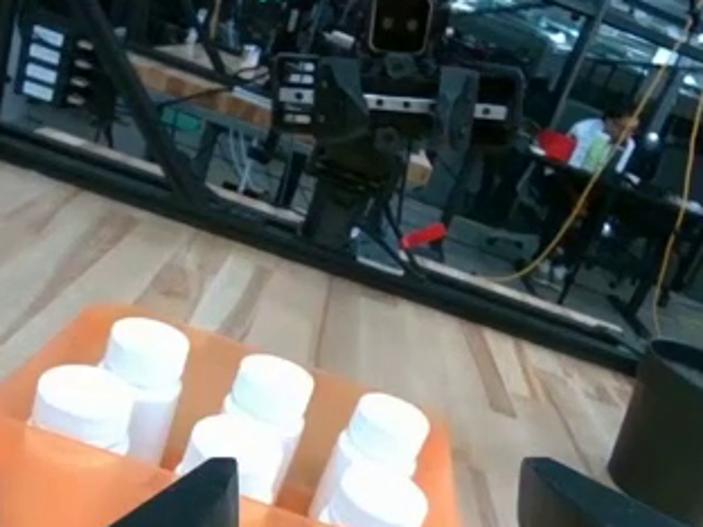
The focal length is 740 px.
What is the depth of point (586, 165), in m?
4.08
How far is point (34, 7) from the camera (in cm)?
67.9
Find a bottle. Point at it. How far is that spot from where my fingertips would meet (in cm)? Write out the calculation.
Where the fingertips would meet: pixel (399, 501), depth ≈ 10.9 cm
Bottle: pixel (84, 406), depth ≈ 26.0 cm
Ahead = object depth − fingertip depth = 26.0 − 10.9 = 15.1 cm
Right of the fingertips ≈ -9.7 cm
Down from the fingertips ≈ -0.8 cm
Total distance = √(ahead² + right² + down²) = √(15.1² + (-9.7)² + (-0.8)²) = 18.0 cm
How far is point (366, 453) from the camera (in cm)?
29.7
